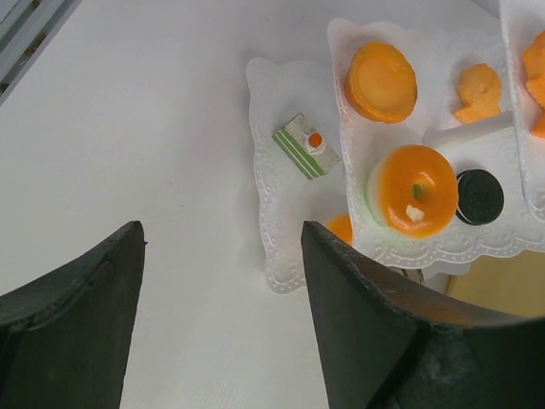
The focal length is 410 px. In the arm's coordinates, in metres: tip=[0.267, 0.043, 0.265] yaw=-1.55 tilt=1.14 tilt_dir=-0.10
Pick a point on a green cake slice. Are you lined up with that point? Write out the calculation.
Green cake slice: pixel (300, 140)
Where the gripper would land, going straight down: (155, 262)
Offset right in the picture: about 0.139 m
Offset up in the picture: about 0.122 m
Picture right, in the arm's axes = (cos(yaw), sin(yaw)) = (cos(-1.55), sin(-1.55)) = (0.021, -1.000)
Picture up, in the arm's axes = (-sin(yaw), cos(yaw)) = (1.000, 0.021)
Move = offset right * picture right + offset up * picture up = 0.139 * (0.021, -1.000) + 0.122 * (1.000, 0.021) = (0.125, -0.136) m
Goal = tip + move = (0.267, 0.043) + (0.125, -0.136) = (0.392, -0.093) m
Distance to move = sqrt(0.125^2 + (-0.136)^2) = 0.185 m
Lined up (within 0.02 m)? 0.185 >= 0.02, so no
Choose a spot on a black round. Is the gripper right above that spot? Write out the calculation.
Black round: pixel (479, 186)
Where the gripper would land, going straight down: (155, 262)
Offset right in the picture: about 0.246 m
Offset up in the picture: about 0.056 m
Picture right, in the arm's axes = (cos(yaw), sin(yaw)) = (cos(-1.55), sin(-1.55)) = (0.021, -1.000)
Picture up, in the arm's axes = (-sin(yaw), cos(yaw)) = (1.000, 0.021)
Move = offset right * picture right + offset up * picture up = 0.246 * (0.021, -1.000) + 0.056 * (1.000, 0.021) = (0.061, -0.245) m
Goal = tip + move = (0.267, 0.043) + (0.061, -0.245) = (0.328, -0.202) m
Distance to move = sqrt(0.061^2 + (-0.245)^2) = 0.252 m
Lined up (within 0.02 m)? 0.252 >= 0.02, so no
